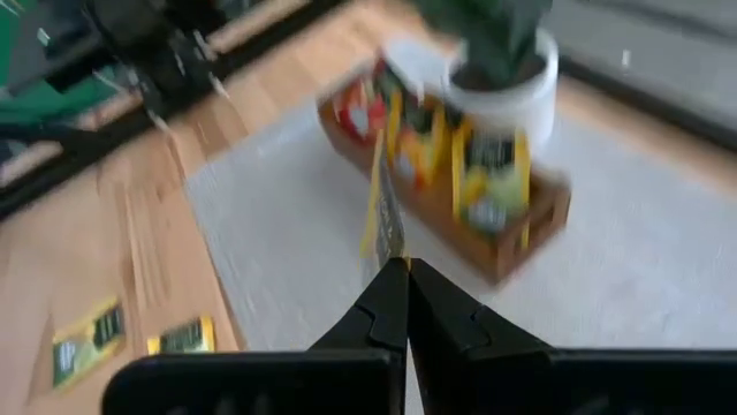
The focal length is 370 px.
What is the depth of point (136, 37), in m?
0.496
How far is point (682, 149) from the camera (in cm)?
29.7
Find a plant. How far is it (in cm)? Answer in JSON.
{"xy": [495, 23], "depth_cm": 24.5}
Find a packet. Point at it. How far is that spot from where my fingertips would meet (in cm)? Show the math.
Where the fingertips would meet: at (411, 272), depth ≈ 10.9 cm
Packet: at (88, 341), depth ≈ 37.1 cm
Ahead = object depth - fingertip depth = 37.1 - 10.9 = 26.2 cm
Right of the fingertips ≈ -30.0 cm
Down from the fingertips ≈ 11.5 cm
Distance = sqrt(ahead^2 + right^2 + down^2) = sqrt(26.2^2 + (-30.0)^2 + 11.5^2) = 41.5 cm
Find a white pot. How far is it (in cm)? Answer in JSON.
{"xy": [518, 107], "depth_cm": 28.6}
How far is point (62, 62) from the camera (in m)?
0.747
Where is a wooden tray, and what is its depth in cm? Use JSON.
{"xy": [498, 254], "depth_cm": 24.7}
